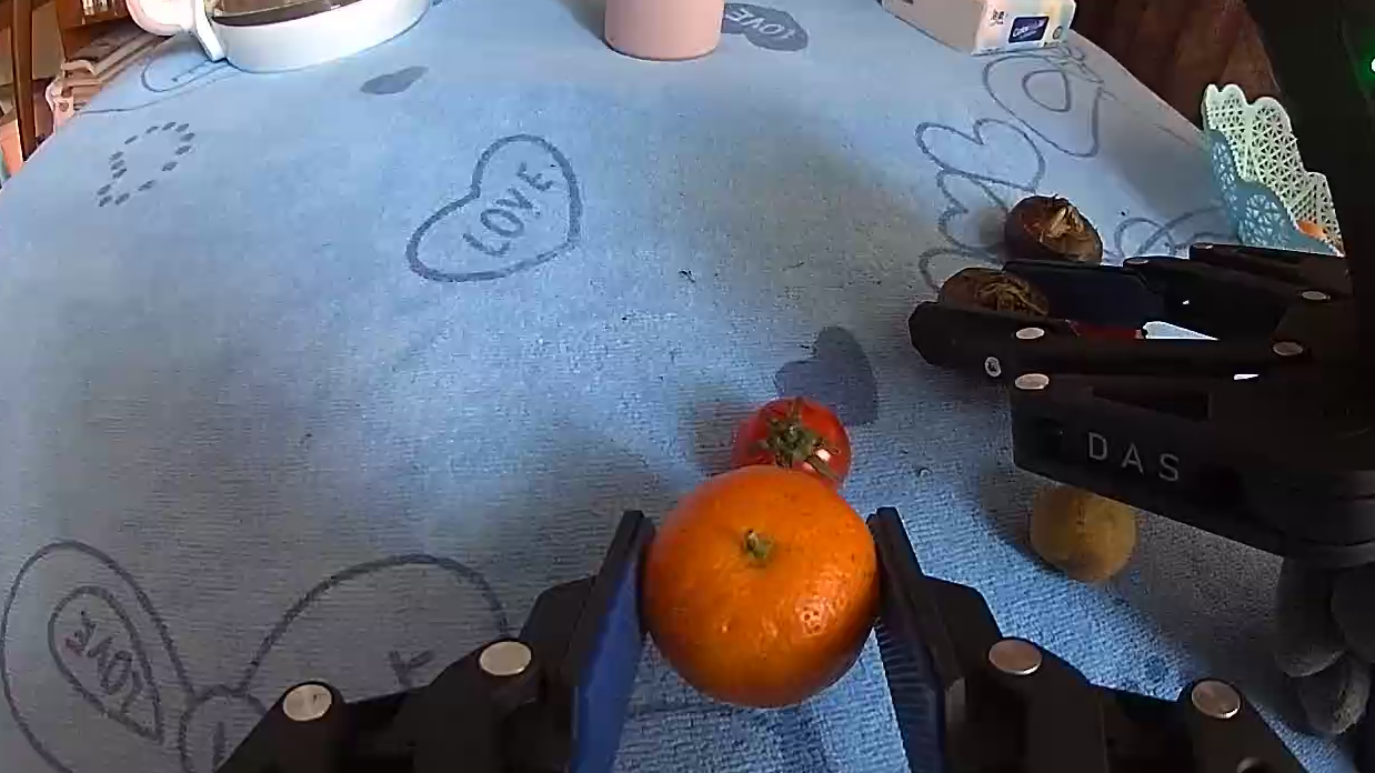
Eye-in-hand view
After a quarter turn clockwise of the image, which of the mandarin at (760, 584) or the tomato at (790, 440) lies closer to the right edge? The tomato.
Taking image rows numbered from the top, is the row of the mandarin at (760, 584) minus the row of the tomato at (790, 440) positive or negative? Positive.
